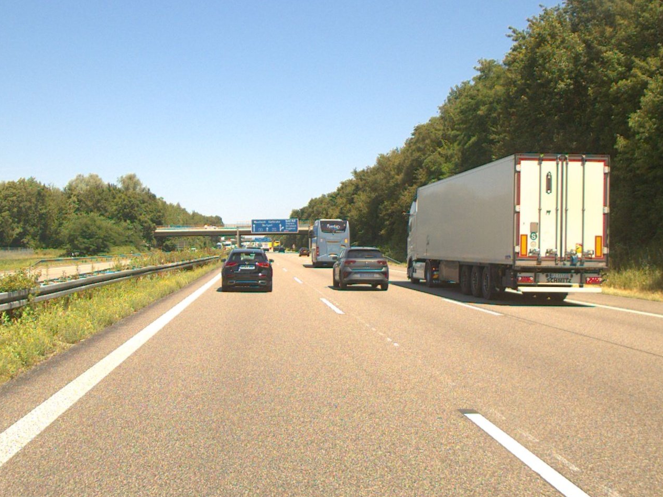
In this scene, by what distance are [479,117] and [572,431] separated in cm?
6618

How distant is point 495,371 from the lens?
10968 millimetres

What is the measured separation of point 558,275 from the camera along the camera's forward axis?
22.7m

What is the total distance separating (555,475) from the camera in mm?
5897

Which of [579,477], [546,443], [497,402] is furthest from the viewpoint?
[497,402]

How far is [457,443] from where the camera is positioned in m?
6.84

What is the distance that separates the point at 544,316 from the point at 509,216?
4.70 m

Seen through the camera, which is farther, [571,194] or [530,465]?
[571,194]

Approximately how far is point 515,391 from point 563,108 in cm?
4480

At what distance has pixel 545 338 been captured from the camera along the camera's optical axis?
14909mm

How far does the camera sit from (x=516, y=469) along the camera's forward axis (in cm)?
602

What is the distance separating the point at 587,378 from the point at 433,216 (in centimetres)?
2355

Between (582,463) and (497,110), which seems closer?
(582,463)

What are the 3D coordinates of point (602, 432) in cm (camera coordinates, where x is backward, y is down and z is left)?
(-733, 148, -228)

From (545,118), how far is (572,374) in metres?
40.9

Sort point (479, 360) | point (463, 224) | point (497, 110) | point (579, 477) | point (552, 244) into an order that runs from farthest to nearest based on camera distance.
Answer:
point (497, 110) > point (463, 224) > point (552, 244) > point (479, 360) > point (579, 477)

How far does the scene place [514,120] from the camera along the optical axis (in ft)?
187

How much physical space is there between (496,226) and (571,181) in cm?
321

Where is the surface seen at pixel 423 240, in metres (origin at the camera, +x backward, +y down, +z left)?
(-35.83, -0.33, -3.84)

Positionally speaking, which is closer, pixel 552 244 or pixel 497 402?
pixel 497 402

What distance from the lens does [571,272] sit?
74.5ft

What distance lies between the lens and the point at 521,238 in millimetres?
22912

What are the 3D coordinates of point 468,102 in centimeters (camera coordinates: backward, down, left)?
(-6733, -1092, -1078)
